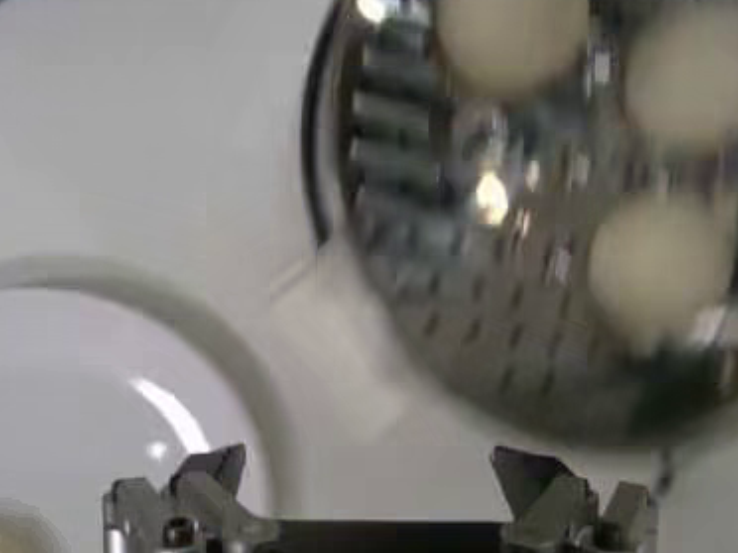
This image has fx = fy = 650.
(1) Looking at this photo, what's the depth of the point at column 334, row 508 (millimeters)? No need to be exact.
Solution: 493
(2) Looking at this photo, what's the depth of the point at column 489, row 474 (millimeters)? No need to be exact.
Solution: 521
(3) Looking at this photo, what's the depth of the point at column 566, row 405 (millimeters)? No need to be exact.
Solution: 347
